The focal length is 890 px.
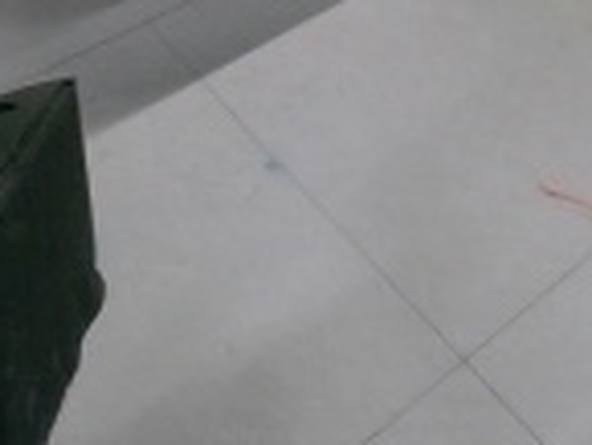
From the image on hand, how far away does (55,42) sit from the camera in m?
0.18

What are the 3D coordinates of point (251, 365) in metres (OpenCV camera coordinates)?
(-0.007, 0.024, 0.146)

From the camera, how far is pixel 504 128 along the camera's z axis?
17.8cm

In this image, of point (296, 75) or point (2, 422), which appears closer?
point (2, 422)

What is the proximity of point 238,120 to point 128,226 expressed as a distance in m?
0.03

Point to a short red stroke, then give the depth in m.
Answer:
[577, 198], 0.171 m

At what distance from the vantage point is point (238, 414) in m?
0.14

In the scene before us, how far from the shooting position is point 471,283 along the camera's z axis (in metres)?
0.16

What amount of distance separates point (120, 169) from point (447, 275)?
0.205 ft

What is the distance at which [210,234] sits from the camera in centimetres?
15.8

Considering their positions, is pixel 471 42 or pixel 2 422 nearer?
pixel 2 422

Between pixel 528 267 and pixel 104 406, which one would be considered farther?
pixel 528 267

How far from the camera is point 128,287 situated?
5.95 inches

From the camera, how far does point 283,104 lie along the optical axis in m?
0.18

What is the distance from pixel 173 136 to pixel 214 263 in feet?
0.09

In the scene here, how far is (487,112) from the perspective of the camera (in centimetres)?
18.0

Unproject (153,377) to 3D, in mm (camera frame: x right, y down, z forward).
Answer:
(-23, 25, 143)

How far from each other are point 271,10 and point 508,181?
6.2cm
